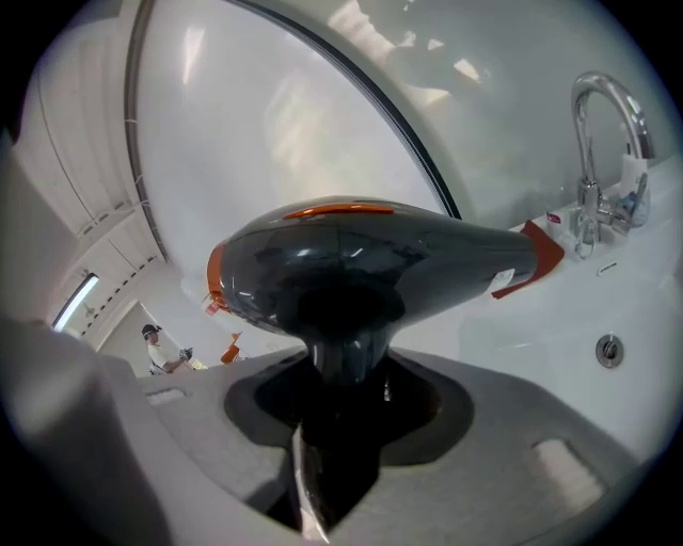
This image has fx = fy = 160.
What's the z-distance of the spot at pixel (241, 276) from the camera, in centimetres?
About 8.1 cm
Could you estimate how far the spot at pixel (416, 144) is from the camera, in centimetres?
About 32.5 cm
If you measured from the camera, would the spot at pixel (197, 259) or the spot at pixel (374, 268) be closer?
The spot at pixel (374, 268)
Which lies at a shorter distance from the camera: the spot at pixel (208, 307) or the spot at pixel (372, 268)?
The spot at pixel (372, 268)
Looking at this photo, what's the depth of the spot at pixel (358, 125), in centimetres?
About 24.2 cm
